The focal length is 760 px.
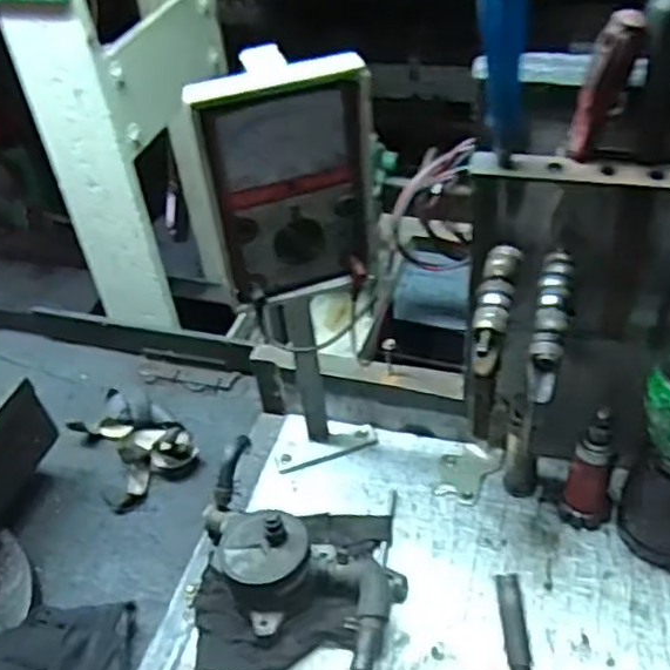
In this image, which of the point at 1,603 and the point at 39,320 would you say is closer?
the point at 1,603

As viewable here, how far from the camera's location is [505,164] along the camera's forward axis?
1.691 ft

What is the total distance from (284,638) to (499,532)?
0.720 feet

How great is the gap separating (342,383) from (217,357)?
0.232 metres

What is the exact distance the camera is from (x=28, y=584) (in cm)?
71.8

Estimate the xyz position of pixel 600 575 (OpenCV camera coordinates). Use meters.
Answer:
(0.232, 0.211, 0.662)

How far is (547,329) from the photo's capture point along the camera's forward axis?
20.60 inches

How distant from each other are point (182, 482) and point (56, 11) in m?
0.528

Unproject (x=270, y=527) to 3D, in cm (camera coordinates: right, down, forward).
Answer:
(-5.5, 16.3, 64.2)

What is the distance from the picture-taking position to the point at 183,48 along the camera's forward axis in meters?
1.041

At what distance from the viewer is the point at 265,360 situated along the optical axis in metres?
0.812

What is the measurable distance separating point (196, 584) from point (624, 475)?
400 mm

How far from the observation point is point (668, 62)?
0.447 metres

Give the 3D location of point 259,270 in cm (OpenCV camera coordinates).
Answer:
(-5.9, -5.0, 59.2)

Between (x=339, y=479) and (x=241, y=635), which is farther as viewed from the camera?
(x=339, y=479)

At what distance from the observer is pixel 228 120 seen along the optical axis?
1.685 feet

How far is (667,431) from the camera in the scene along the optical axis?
1.852 ft

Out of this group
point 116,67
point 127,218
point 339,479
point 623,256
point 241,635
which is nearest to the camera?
point 623,256

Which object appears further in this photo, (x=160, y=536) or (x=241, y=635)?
(x=160, y=536)

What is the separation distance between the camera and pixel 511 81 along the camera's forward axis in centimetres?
46.5

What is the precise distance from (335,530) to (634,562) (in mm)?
269

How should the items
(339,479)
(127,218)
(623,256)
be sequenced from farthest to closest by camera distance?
1. (127,218)
2. (339,479)
3. (623,256)

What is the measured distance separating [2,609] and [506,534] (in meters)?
0.466
